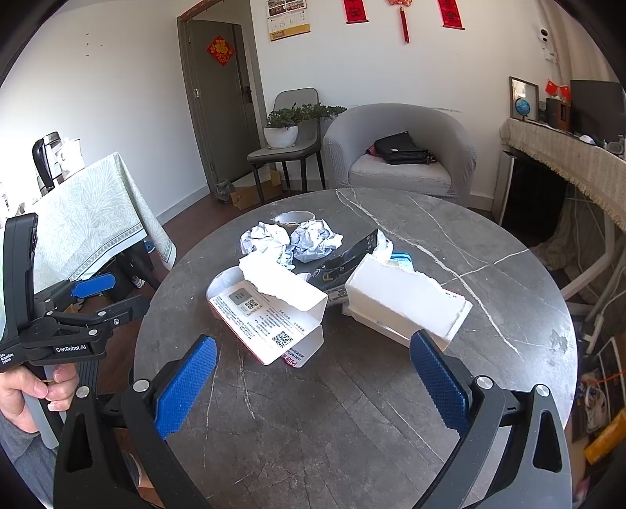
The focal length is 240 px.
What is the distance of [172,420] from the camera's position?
0.193ft

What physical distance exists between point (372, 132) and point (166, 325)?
4.713 feet

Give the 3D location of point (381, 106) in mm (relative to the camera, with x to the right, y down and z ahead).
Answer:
(424, -965, 1201)

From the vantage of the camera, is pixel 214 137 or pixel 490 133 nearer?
pixel 490 133

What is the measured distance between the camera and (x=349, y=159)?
1.048m

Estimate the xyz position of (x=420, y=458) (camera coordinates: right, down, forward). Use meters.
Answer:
(0.064, 0.115, 0.097)

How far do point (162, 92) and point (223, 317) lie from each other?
2394mm

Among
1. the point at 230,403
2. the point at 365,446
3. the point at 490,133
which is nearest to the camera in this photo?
the point at 365,446

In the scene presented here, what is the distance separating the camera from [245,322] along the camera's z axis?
0.528ft

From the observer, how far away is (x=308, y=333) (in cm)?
15.7

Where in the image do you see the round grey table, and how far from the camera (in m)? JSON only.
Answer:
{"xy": [391, 392], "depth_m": 0.138}

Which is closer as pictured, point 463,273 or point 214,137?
point 463,273

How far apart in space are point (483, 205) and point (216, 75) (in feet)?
9.083

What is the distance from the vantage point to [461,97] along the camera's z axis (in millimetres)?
1008

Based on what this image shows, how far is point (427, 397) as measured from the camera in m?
0.129

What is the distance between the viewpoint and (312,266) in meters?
0.256

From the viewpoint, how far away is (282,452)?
0.372 ft

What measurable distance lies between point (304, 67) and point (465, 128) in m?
1.155
